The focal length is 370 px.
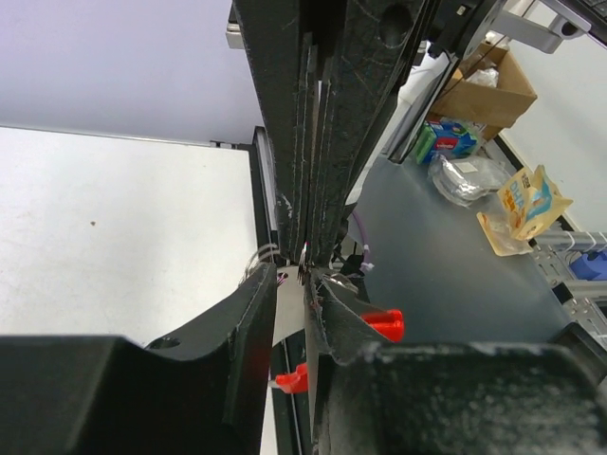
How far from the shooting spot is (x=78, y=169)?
0.574m

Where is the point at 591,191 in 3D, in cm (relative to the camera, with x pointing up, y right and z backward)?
(22.5, 159.6, -202.9)

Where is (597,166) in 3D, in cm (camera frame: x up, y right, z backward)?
(35.4, 159.8, -199.2)

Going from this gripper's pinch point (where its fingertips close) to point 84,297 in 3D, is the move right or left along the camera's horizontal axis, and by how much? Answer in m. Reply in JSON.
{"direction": "left", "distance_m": 0.260}

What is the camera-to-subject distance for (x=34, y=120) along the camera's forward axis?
0.642m

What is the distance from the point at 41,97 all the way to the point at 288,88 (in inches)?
27.34

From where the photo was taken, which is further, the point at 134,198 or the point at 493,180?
the point at 493,180

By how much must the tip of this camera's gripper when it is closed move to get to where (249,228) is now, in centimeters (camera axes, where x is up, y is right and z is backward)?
(2.2, -7.6, -43.9)

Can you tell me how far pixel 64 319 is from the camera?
42.9 centimetres

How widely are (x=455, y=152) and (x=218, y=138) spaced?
0.498 metres

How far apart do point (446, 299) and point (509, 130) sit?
239.7cm

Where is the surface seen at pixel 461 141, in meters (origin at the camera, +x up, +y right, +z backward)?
(0.191, 0.339, -0.787)

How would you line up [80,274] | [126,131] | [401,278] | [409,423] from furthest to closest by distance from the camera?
1. [126,131]
2. [401,278]
3. [80,274]
4. [409,423]

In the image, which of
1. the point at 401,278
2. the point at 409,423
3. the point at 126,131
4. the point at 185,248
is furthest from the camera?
the point at 126,131

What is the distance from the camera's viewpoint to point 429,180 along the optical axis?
0.789 metres

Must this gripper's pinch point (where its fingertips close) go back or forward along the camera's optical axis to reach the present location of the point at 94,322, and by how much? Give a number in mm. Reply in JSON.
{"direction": "forward", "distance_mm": 286}

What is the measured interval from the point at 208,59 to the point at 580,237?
2.599ft

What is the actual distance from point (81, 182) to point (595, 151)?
2.430 m

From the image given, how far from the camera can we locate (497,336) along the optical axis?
574 millimetres

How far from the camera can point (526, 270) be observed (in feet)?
2.259

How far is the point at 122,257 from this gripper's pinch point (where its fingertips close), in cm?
42.2

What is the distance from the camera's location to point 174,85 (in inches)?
25.24

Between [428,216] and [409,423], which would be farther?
[428,216]

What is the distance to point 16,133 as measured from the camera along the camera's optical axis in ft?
1.929

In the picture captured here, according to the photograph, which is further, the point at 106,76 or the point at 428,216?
the point at 428,216

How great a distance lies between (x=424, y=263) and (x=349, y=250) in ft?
0.451

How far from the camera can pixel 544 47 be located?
24.83 inches
